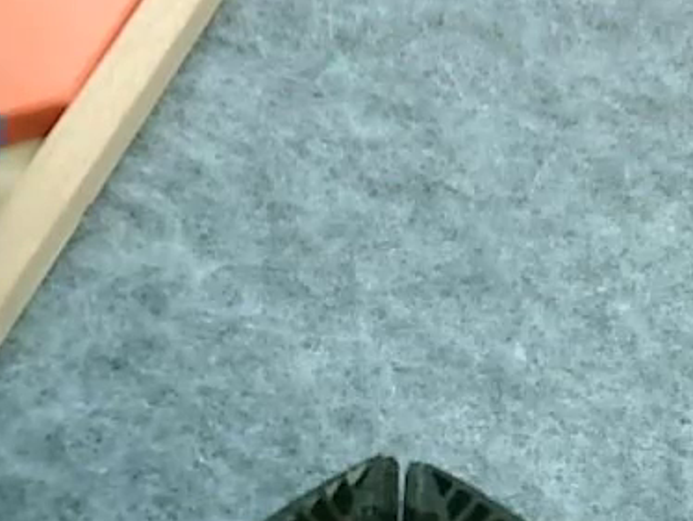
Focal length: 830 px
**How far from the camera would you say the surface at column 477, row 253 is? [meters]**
0.170 m

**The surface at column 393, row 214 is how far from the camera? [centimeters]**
17.1 cm

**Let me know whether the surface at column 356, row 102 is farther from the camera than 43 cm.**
no

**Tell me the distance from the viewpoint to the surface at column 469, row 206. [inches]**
6.8 in

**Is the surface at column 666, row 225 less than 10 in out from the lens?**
yes

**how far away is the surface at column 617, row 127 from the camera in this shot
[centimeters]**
18.3 cm

